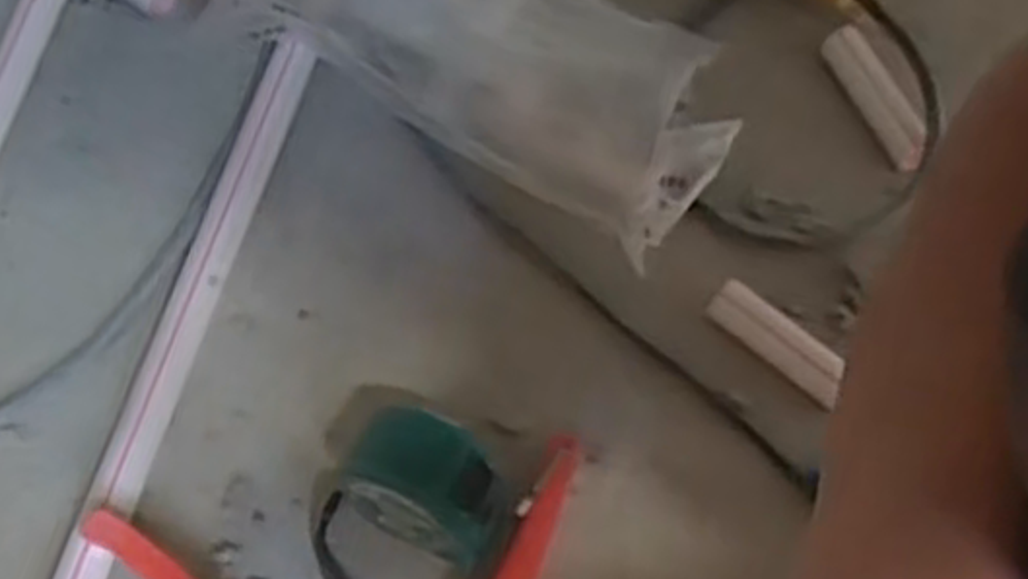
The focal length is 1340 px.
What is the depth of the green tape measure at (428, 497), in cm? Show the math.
Edges: (346, 451), (497, 527)
True size ≈ 6.7 cm
Apparent size = √((497 - 346)² + (527 - 451)²) = 169 px
Distance = focal length × true size / apparent size = 1340 × 6.7 / 169 = 53.1 cm
